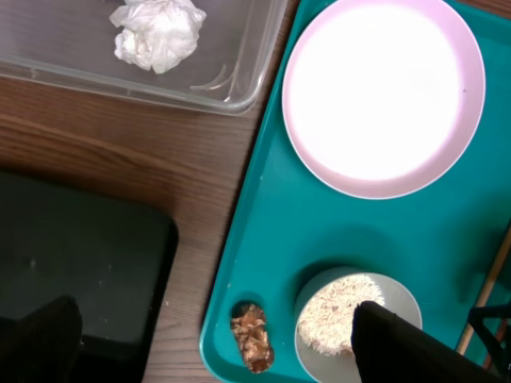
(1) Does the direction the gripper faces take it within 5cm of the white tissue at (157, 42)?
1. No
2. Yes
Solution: 1.
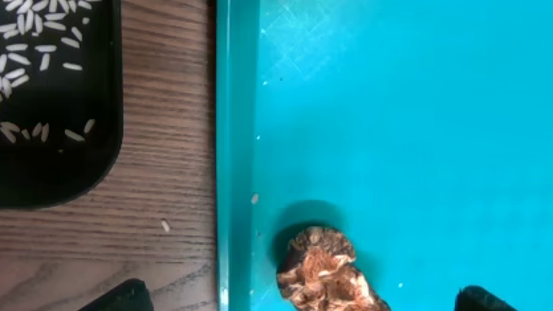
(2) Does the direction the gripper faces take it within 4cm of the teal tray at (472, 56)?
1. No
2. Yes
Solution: 1.
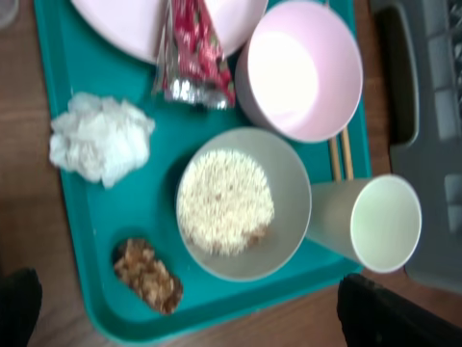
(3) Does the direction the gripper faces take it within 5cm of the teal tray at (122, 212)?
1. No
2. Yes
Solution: 1.
